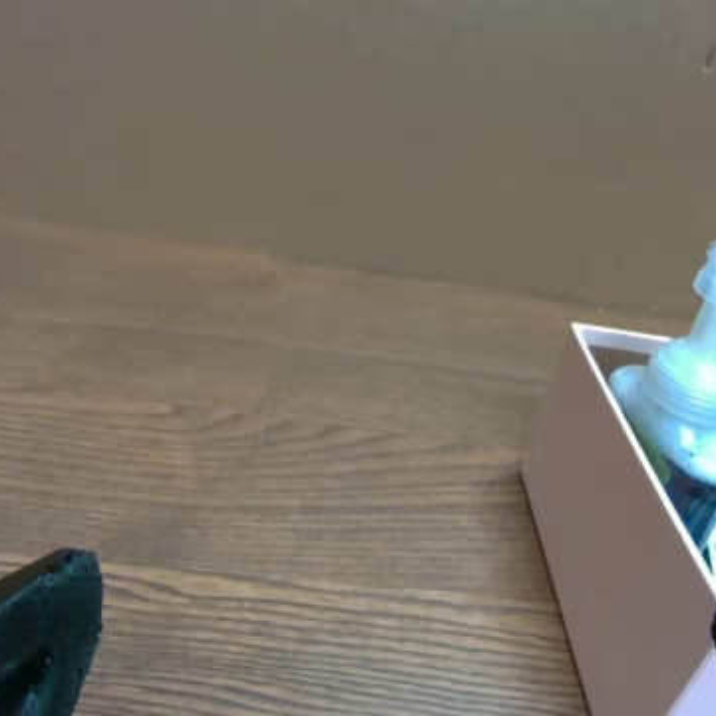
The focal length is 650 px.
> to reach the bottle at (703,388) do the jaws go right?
Yes
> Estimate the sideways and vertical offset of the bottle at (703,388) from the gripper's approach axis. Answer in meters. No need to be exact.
right 0.12, down 0.06
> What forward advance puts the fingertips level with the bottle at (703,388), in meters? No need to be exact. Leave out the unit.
0.16
